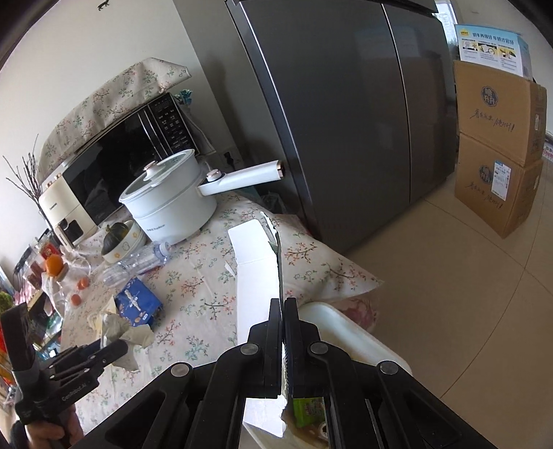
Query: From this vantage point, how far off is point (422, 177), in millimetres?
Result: 714mm
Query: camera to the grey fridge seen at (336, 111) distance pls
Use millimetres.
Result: 455mm
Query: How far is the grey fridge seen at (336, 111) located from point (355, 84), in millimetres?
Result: 96mm
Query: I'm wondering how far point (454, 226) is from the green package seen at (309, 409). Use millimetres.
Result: 777mm
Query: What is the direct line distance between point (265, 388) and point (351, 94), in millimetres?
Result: 564mm
